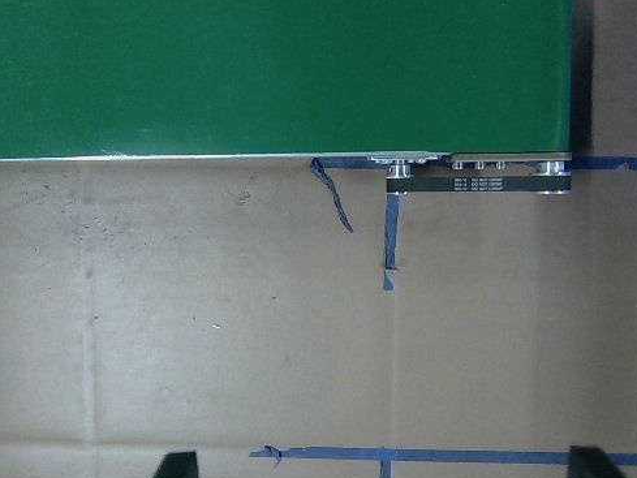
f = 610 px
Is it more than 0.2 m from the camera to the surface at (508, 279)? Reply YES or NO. YES
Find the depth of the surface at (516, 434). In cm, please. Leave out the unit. 49.0
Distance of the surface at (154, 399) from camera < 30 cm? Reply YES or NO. NO
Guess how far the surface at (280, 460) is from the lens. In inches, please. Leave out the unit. 19.8
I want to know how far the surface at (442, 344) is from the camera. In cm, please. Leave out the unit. 48.7
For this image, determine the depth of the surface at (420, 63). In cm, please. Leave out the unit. 39.9
